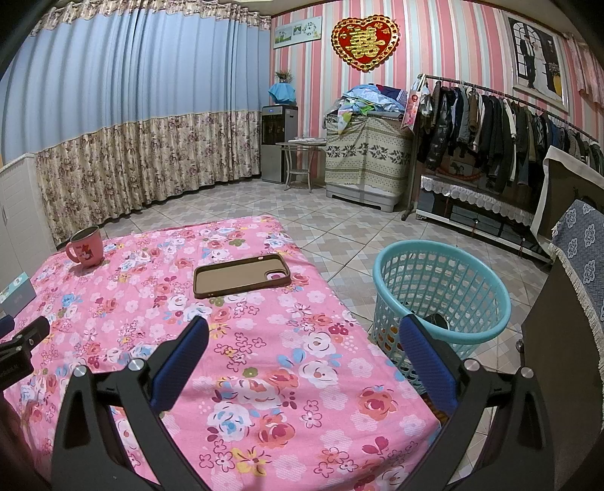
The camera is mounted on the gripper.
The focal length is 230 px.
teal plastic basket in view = Yes.
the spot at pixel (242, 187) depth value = 9 ft.
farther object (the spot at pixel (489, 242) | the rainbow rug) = Not found.
